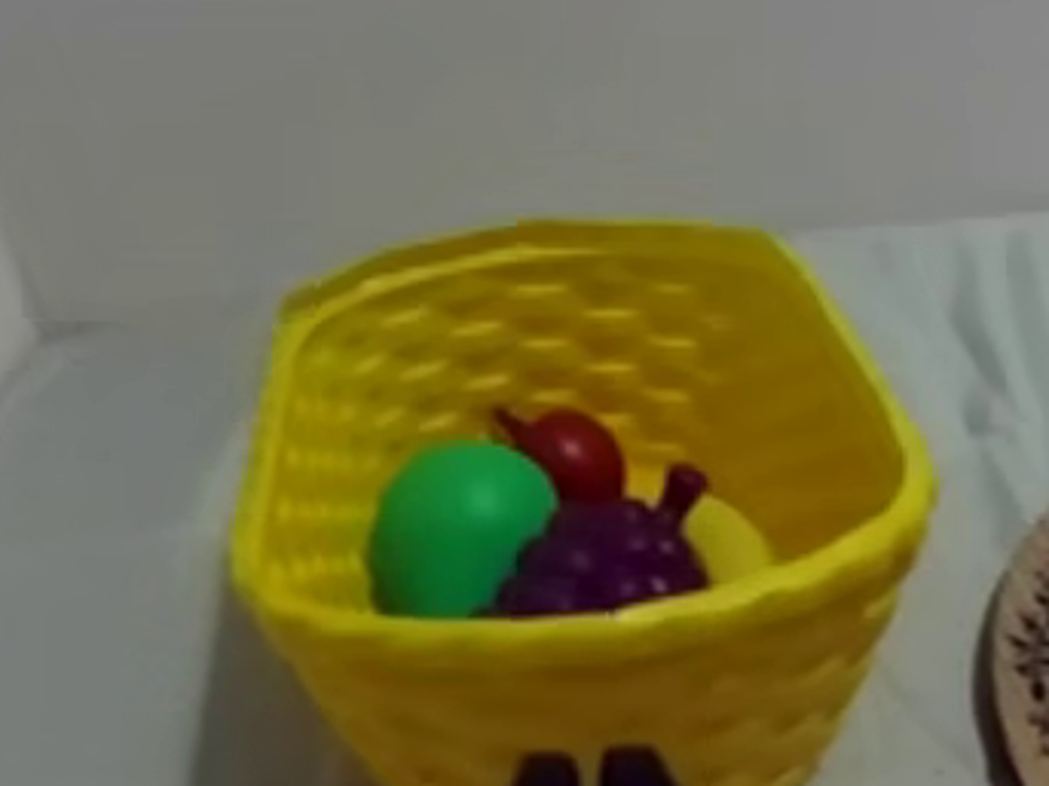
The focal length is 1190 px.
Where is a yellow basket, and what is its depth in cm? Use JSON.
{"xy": [662, 328], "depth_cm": 46.9}
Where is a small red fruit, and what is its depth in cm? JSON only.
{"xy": [564, 438], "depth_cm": 45.1}
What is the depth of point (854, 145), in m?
0.657
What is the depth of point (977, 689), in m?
0.373
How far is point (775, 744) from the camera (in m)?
0.306
